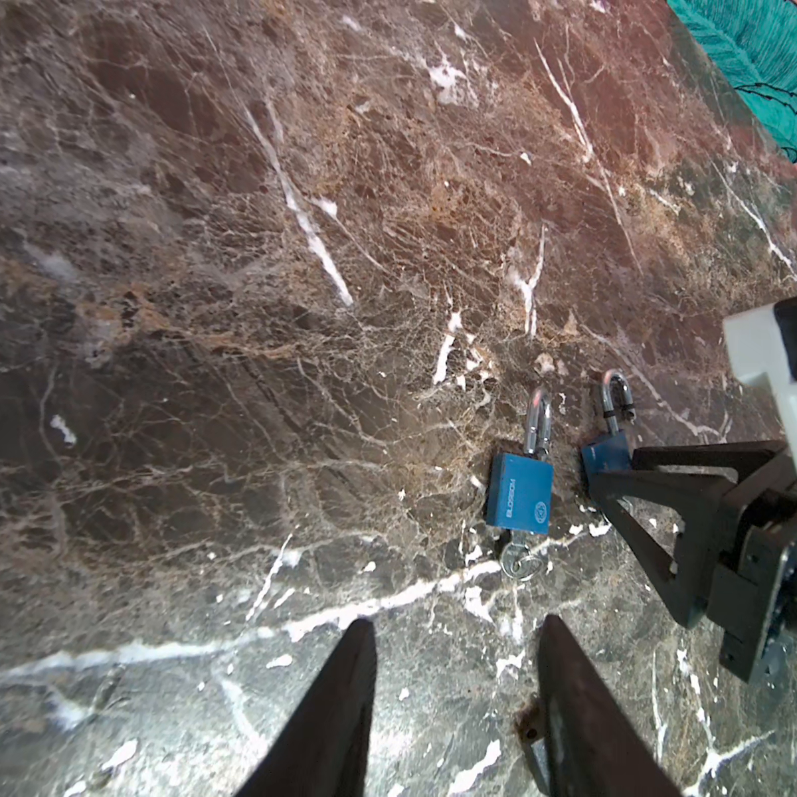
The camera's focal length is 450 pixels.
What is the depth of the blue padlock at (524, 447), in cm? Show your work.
Actual size ≈ 7.1 cm
Edge pixels: (515, 532), (530, 397)
Size in the image = √((530 - 515)² + (532 - 397)²) = 136 px
Depth = focal length · actual size / size in the image = 450 · 7.1 / 136 = 23.5 cm
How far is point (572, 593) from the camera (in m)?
0.257
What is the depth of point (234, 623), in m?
0.160
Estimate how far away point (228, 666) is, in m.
0.158
